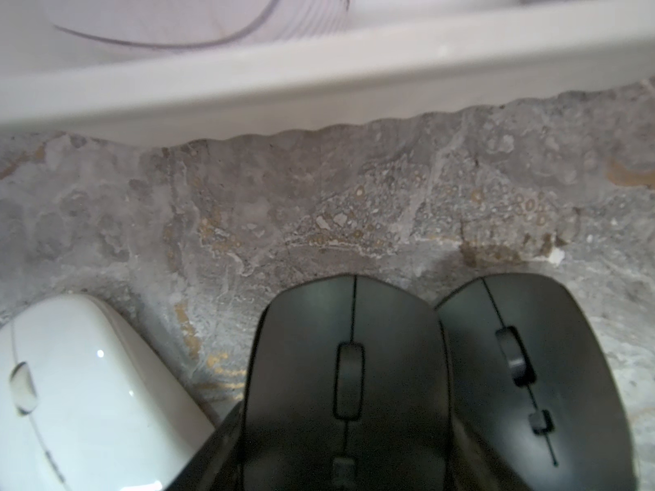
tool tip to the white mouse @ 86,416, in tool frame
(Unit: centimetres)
Move the gripper 8.7 cm to the left, 0.1 cm down and 0.3 cm back.

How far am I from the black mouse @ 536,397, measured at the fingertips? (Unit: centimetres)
6.3 cm away.

